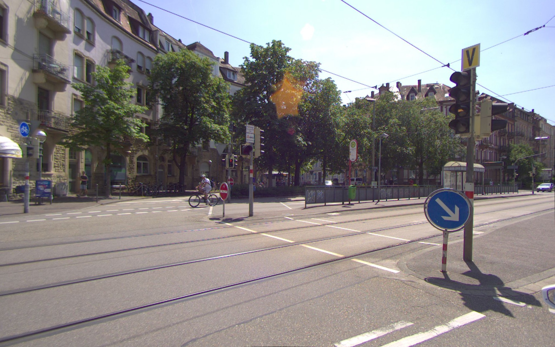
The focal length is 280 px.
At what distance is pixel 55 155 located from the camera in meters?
20.3

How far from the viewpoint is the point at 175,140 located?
31.4 metres

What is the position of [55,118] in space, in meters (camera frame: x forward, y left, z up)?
(20.22, 15.88, 3.89)

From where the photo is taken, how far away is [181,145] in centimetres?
3039

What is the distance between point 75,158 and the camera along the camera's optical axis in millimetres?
22484

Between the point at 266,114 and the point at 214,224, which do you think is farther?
the point at 266,114

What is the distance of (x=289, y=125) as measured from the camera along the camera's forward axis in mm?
23381

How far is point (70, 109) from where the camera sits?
857 inches

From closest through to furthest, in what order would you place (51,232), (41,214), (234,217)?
(51,232) → (234,217) → (41,214)

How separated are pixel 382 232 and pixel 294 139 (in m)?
16.2

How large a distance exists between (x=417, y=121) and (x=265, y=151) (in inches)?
903

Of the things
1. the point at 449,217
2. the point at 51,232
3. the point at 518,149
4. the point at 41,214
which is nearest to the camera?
the point at 449,217

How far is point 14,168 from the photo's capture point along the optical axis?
16990 mm

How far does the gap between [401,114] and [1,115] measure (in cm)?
3682

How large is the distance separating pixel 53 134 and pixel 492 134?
250ft

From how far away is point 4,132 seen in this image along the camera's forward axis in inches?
641

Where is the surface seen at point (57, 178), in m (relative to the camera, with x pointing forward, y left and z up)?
(20.41, 15.92, -0.22)

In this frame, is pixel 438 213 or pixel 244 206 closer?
pixel 438 213

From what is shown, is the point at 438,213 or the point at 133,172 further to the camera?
the point at 133,172

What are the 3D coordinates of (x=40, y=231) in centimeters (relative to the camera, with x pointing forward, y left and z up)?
(756, 636, -142)

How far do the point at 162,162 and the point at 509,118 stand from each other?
261ft

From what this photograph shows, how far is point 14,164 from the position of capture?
17.0m

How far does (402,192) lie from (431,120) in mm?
20039
